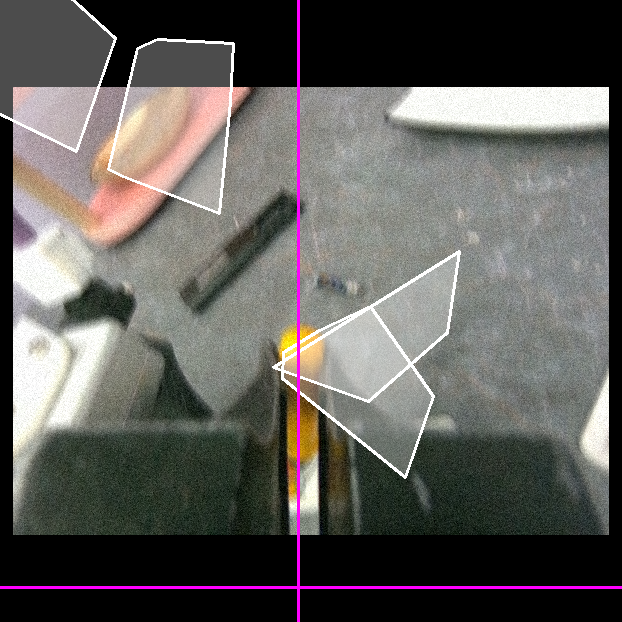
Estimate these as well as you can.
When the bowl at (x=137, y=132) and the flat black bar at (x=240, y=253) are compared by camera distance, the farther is the bowl.
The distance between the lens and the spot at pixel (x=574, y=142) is 255 millimeters.
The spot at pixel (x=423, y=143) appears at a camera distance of 324 millimeters.
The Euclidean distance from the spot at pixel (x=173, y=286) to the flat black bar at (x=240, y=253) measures 104 millimeters.
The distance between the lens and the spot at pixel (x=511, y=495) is 32 millimeters.
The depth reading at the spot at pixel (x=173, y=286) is 404 millimeters.
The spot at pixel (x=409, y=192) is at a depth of 305 millimeters.
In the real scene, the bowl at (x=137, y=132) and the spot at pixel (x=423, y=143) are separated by 488 millimeters, point to point.
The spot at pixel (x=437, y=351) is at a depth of 230 millimeters.
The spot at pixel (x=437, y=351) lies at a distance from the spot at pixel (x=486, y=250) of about 78 millimeters.
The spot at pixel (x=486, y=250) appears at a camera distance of 247 millimeters.
